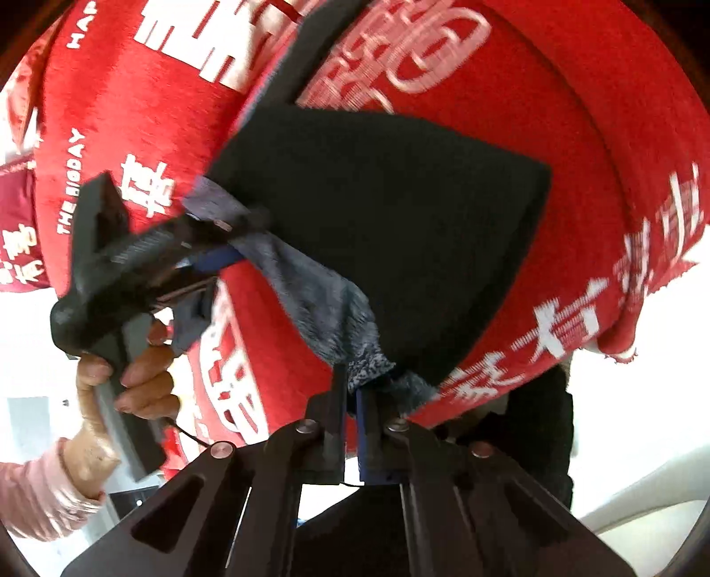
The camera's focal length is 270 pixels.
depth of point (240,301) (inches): 11.9
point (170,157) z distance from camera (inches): 15.6
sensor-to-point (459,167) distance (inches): 4.9
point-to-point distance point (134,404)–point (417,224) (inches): 9.0
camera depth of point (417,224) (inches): 5.8
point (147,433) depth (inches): 5.8
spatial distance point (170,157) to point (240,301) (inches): 14.6
